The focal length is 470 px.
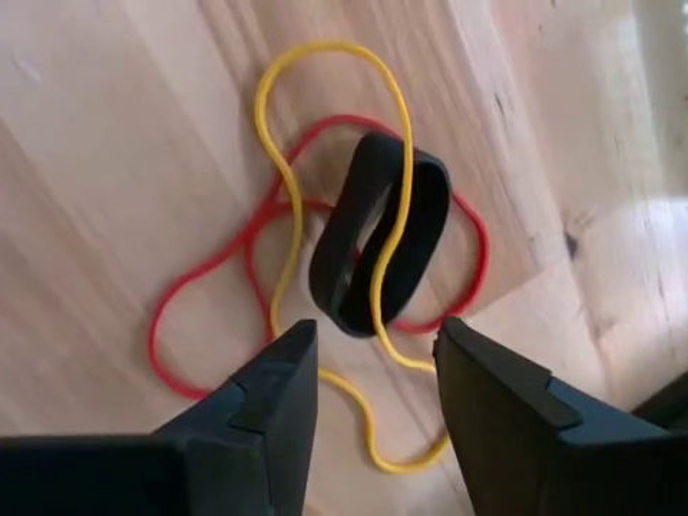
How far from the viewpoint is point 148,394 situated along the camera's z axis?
0.130 metres

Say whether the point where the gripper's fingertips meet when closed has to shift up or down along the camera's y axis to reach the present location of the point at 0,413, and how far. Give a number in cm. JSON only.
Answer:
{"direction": "down", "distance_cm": 2.2}

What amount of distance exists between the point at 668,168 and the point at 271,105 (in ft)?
0.470

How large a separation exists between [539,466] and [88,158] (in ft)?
0.367

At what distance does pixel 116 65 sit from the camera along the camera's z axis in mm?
106

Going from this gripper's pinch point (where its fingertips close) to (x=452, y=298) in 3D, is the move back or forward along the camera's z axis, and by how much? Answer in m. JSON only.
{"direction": "forward", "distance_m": 0.044}

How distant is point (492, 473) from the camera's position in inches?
2.95

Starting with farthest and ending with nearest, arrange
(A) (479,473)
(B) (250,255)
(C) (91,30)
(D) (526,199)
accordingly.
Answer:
(D) (526,199)
(B) (250,255)
(C) (91,30)
(A) (479,473)

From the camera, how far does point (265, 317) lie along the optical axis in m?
0.135

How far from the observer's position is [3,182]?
0.346ft

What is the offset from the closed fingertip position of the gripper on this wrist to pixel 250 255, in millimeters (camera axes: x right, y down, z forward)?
(-35, -19, 19)

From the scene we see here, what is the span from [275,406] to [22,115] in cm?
9.1

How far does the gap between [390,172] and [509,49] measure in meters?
0.058

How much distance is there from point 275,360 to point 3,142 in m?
0.082

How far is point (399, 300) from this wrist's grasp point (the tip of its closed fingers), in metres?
0.025

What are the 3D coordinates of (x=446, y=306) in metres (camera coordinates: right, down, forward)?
(0.034, 0.016, 0.153)

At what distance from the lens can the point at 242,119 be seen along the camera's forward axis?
0.118 m

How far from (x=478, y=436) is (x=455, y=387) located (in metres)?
0.011

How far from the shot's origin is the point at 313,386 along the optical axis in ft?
0.294

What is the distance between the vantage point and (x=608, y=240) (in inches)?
6.58

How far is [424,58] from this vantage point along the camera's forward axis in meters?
0.128

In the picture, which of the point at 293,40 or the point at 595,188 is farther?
the point at 595,188

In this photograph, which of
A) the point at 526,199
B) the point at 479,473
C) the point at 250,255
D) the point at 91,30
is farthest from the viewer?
the point at 526,199

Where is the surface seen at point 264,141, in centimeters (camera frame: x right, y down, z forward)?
(-2.0, -3.0, 11.9)

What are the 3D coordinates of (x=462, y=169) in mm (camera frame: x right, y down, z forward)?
(36, -27, 141)

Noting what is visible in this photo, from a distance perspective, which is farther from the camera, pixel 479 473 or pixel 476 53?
pixel 476 53

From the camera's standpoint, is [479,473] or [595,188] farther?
[595,188]
